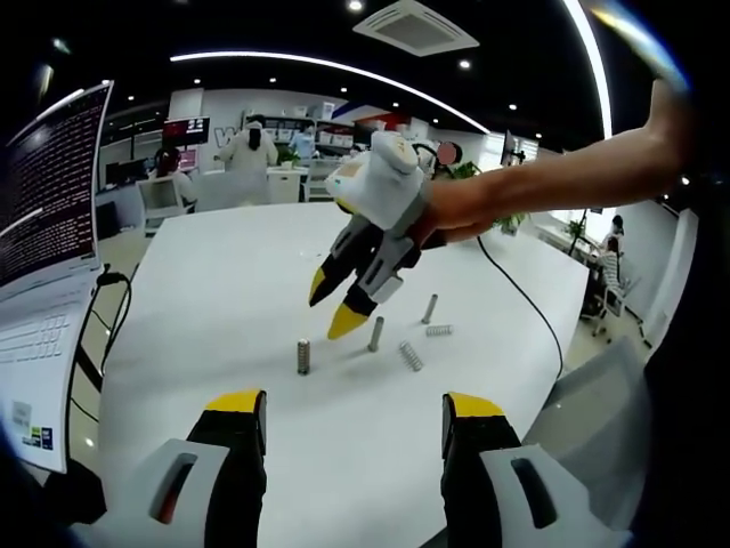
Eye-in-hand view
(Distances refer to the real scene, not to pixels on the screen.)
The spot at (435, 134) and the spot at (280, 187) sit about 5.91 m from each other.
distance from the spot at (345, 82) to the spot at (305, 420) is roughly 6.43 m
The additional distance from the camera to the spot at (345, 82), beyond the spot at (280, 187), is 1.57 m.
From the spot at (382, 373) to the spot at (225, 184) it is 1.25 m.
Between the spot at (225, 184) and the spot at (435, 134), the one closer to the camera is the spot at (225, 184).
